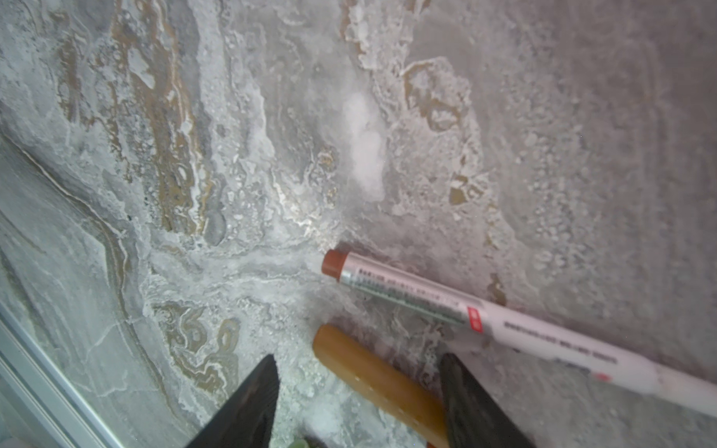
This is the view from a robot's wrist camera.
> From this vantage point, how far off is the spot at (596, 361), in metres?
Somewhere near 0.078 m.
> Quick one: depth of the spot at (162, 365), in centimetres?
I'd estimate 13.8 cm.
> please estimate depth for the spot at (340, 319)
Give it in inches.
Depth: 4.1 in.
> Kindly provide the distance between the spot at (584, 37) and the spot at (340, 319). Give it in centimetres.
Somewhere around 11.1 cm.
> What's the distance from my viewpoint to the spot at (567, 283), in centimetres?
8.1 cm.
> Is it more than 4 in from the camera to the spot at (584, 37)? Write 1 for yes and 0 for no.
0
